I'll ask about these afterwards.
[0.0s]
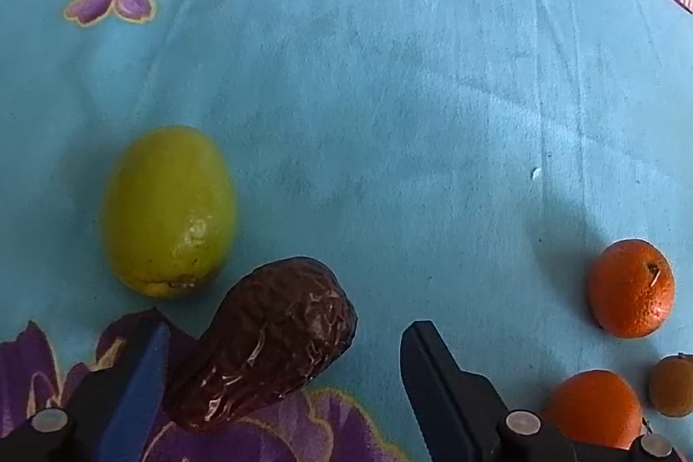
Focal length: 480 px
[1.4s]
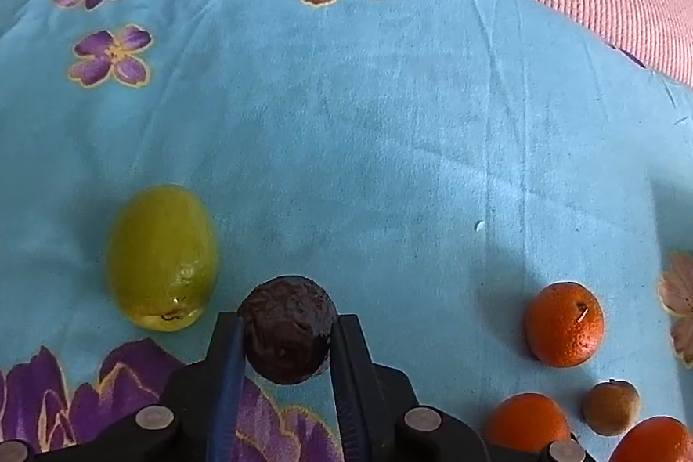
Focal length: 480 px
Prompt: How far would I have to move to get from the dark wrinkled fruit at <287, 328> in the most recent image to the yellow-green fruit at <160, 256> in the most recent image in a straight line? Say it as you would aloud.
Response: Two inches

